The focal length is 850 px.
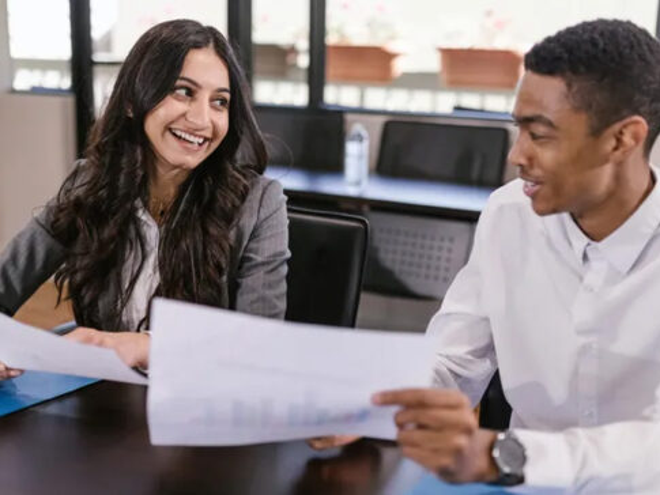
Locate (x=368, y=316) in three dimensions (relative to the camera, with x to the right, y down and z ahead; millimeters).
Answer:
(170, 307, 3805)

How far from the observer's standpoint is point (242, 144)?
161 centimetres

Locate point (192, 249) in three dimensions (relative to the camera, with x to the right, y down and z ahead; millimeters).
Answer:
(-242, 4, 1486)

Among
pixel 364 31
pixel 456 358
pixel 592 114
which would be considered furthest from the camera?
pixel 364 31

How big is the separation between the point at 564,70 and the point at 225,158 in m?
0.75

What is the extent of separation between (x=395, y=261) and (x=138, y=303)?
69.5 inches

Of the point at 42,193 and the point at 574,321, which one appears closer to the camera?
the point at 574,321

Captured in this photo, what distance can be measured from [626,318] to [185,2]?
11.6 ft

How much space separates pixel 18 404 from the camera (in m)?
1.09

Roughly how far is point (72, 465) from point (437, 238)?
218 centimetres

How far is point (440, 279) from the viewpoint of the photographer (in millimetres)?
3095

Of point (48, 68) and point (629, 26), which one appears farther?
point (48, 68)

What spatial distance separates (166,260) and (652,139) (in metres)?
0.83

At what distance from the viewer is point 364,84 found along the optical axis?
4255 mm

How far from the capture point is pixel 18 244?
1.50 metres

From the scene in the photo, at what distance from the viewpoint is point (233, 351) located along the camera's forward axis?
2.44ft

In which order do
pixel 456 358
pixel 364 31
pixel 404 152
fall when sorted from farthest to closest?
pixel 364 31 > pixel 404 152 > pixel 456 358

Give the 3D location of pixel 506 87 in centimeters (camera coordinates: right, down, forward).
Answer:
(82, -74, 399)

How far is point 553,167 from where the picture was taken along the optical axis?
103 cm

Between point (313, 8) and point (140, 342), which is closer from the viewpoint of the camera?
point (140, 342)

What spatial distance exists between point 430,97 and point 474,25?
400 millimetres

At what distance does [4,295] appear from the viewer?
1.46 meters

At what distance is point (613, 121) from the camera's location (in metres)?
1.02
